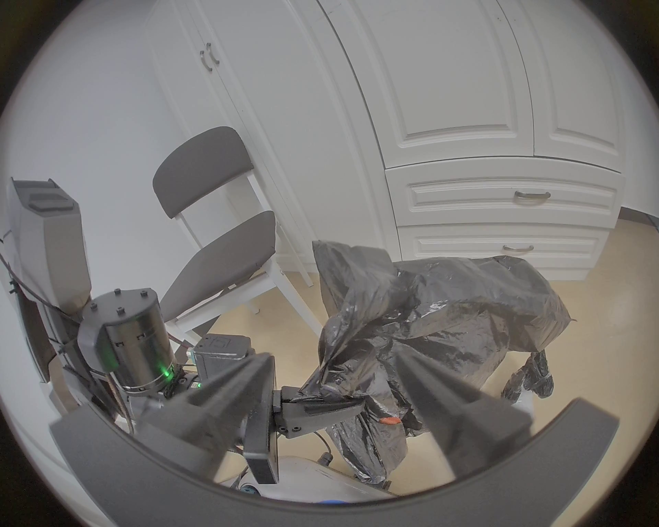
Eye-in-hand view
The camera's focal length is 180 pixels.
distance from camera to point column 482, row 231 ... 42 cm.
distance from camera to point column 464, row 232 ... 45 cm.
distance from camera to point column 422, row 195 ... 44 cm.
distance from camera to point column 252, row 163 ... 59 cm.
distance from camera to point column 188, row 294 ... 32 cm.
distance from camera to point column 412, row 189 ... 44 cm.
